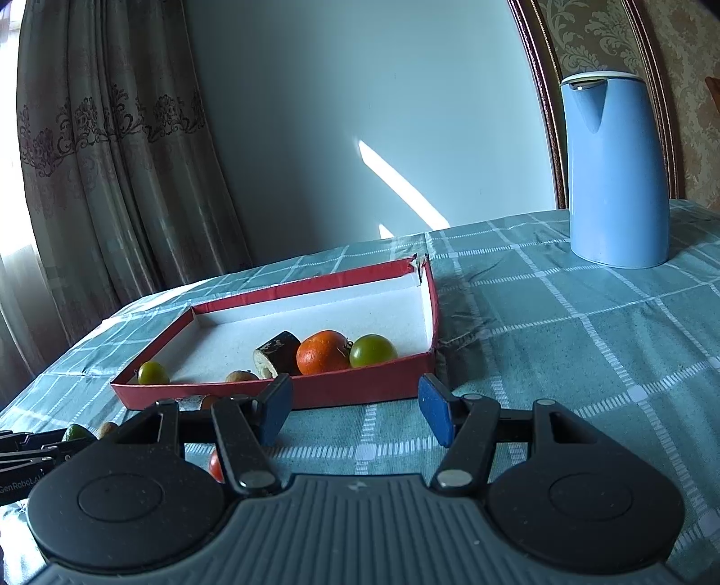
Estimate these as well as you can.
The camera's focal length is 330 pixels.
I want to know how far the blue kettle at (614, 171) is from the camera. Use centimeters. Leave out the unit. 27
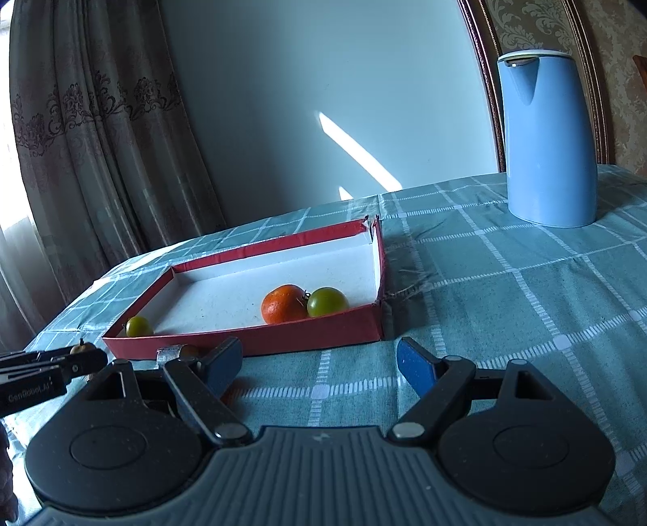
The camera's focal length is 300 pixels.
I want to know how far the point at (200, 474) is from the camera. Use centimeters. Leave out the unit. 4
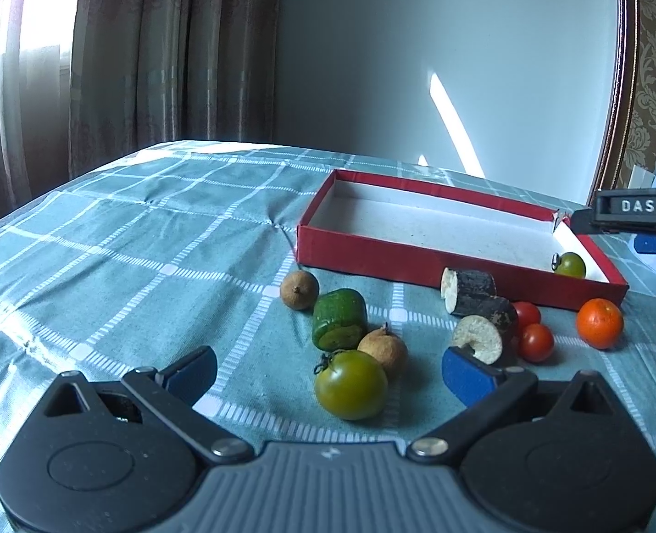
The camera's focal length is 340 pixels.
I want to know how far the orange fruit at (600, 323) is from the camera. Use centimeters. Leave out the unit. 20
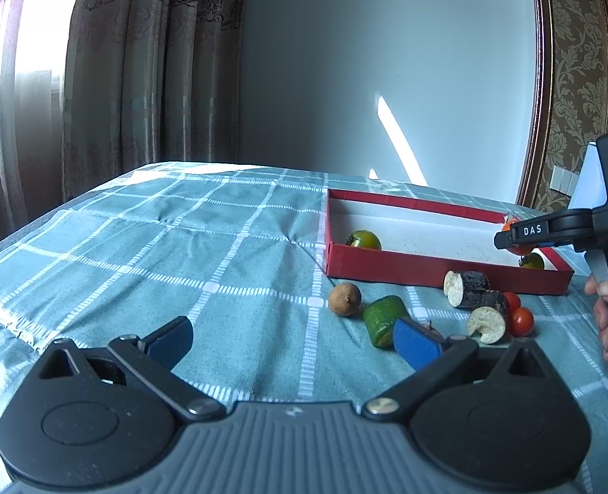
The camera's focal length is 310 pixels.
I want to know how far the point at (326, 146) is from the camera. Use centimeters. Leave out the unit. 121
